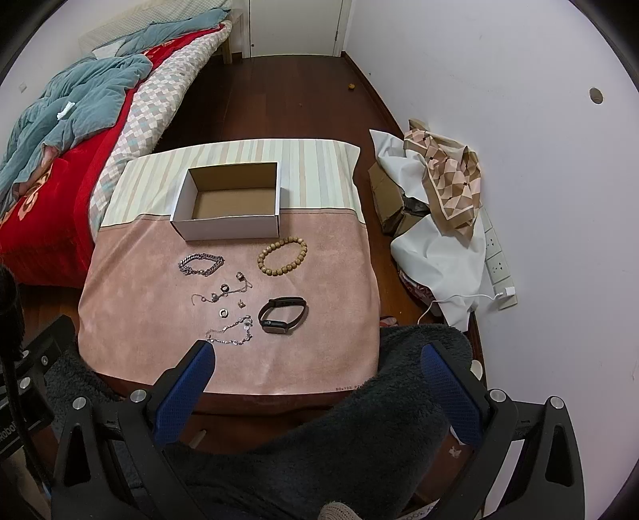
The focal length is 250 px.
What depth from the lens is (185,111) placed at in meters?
1.185

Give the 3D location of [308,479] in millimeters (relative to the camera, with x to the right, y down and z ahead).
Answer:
(-12, 259, 227)

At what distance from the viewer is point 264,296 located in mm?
386

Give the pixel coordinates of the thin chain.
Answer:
(231,333)

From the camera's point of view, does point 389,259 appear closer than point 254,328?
No

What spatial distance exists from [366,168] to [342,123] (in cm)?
38.7

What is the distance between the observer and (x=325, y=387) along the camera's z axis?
1.125 feet

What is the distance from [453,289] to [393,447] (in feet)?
1.932

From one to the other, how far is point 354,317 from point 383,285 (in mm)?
533

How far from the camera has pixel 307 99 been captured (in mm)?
1310

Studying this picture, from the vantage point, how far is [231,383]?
0.330m

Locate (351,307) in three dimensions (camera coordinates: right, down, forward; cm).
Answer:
(5.4, 5.7, 39.5)

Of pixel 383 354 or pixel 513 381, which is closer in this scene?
pixel 383 354

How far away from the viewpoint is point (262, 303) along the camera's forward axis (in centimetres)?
38.1

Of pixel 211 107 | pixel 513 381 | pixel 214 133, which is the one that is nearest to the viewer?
pixel 513 381

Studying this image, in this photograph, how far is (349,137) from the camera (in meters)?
1.193

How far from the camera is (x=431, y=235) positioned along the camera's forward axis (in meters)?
0.778

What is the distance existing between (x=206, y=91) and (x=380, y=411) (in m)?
2.003
